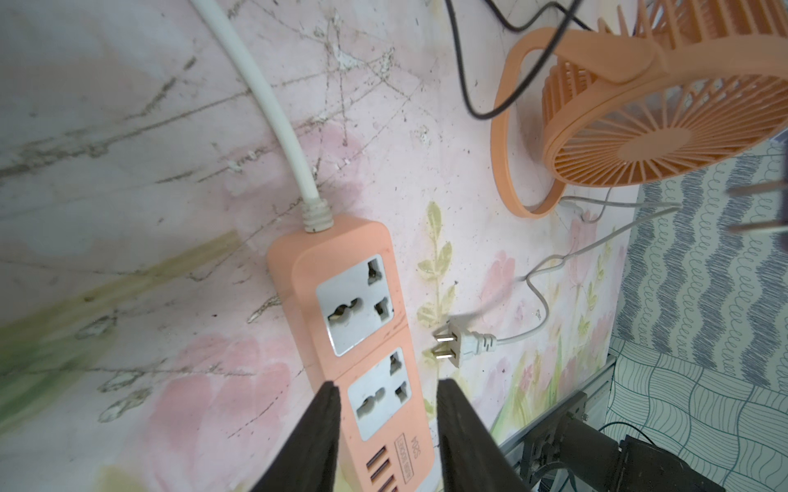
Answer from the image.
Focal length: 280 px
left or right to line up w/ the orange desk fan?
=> right
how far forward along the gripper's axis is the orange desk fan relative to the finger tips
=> 11 centimeters
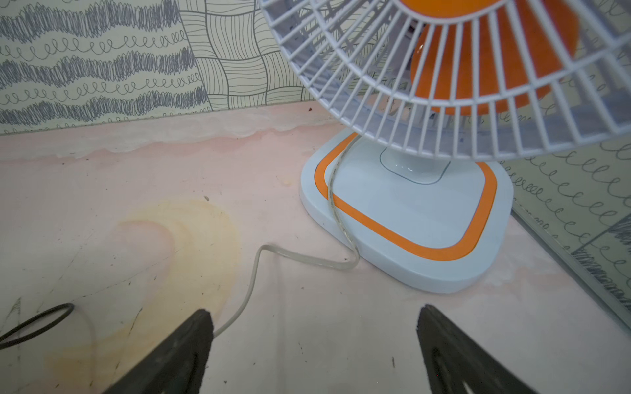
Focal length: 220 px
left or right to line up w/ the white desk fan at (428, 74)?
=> right
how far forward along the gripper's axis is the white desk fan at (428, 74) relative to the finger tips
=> 6 centimeters
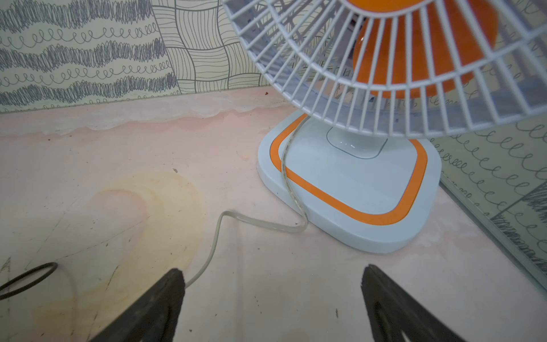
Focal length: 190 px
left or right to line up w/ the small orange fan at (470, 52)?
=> right
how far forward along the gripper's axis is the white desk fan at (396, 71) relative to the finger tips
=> 5 centimeters
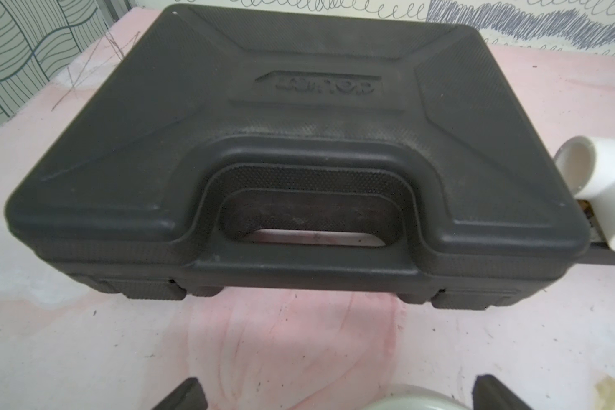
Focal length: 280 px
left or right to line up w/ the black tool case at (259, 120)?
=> left
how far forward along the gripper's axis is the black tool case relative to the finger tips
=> 8 centimeters
